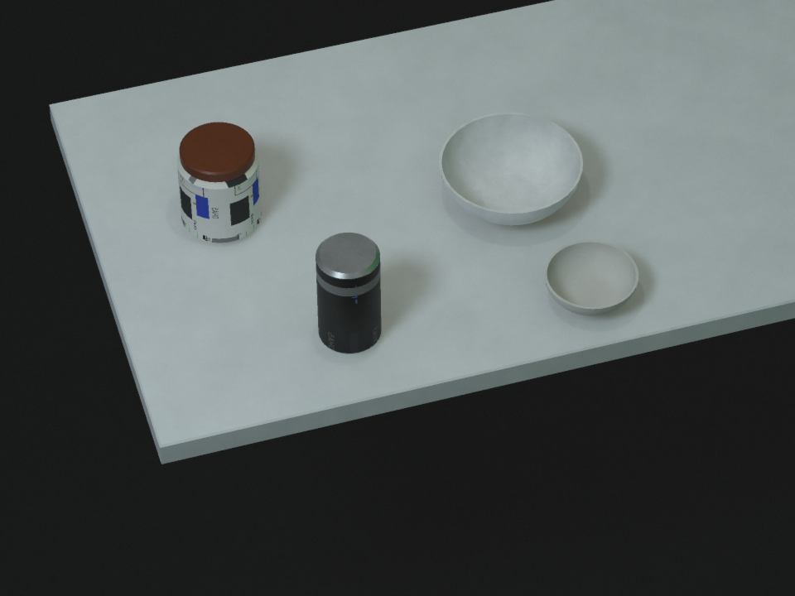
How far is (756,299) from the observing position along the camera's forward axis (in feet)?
10.706

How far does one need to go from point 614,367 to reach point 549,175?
2.469ft

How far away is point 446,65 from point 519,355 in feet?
1.471

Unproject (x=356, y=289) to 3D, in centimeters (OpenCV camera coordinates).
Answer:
(-4.2, -0.9, 313.8)

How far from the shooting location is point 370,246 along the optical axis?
124.04 inches

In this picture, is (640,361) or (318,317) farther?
(640,361)

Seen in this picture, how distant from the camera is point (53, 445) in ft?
13.117

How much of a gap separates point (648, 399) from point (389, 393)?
36.69 inches

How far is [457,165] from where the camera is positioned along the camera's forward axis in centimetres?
337.0

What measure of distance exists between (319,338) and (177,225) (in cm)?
22.8

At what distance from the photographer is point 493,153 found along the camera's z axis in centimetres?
339.4

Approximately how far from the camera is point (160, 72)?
4.478 meters

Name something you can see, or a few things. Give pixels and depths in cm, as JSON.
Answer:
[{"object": "jar", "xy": [219, 182], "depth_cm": 325.6}]

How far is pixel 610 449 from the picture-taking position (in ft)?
13.082

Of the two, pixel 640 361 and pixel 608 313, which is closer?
pixel 608 313

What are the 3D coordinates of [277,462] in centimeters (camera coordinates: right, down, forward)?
(-15.5, 21.2, 397.7)

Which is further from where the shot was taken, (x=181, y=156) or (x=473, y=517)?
(x=473, y=517)

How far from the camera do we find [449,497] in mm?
3936
